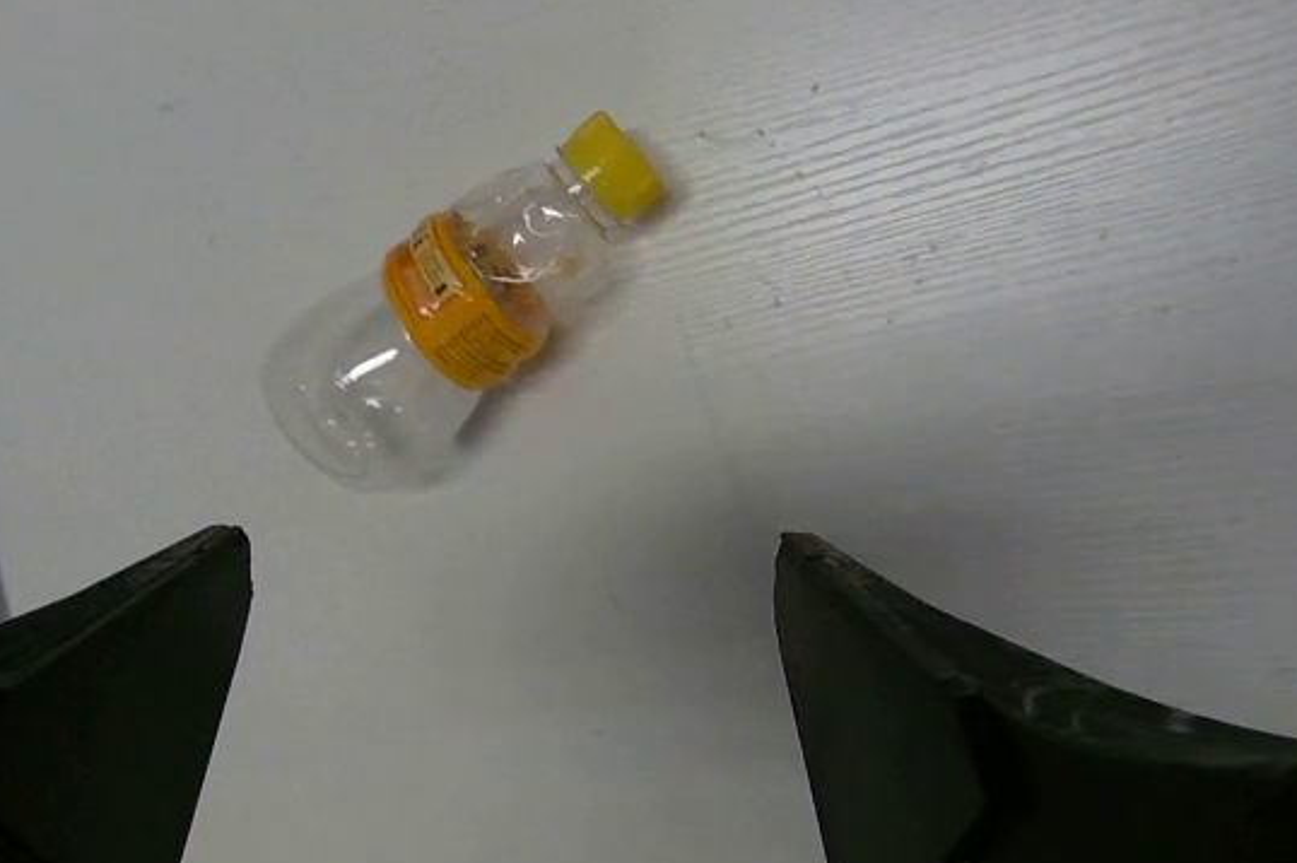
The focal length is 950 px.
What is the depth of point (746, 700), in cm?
32.9
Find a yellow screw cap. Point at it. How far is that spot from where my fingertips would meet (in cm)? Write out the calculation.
Where the fingertips would meet: at (507, 552), depth ~ 14.9 cm
Yellow screw cap: at (599, 153), depth ~ 28.5 cm
Forward = object depth - fingertip depth = 28.5 - 14.9 = 13.6 cm
Right of the fingertips ~ 2.3 cm
Down from the fingertips ~ -10.5 cm
Distance = sqrt(forward**2 + right**2 + down**2) = sqrt(13.6**2 + 2.3**2 + (-10.5)**2) = 17.3 cm
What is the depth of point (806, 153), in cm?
29.6
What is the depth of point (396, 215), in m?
0.355
